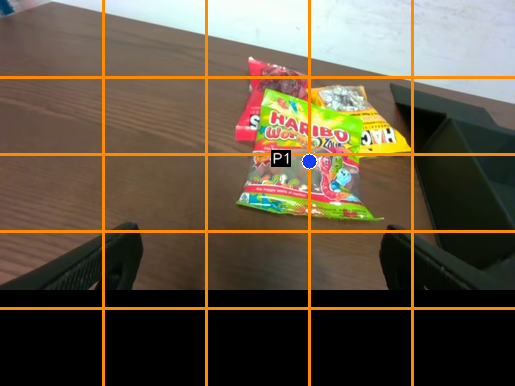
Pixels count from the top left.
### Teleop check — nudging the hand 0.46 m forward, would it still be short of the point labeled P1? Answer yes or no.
No

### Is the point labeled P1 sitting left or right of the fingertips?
right

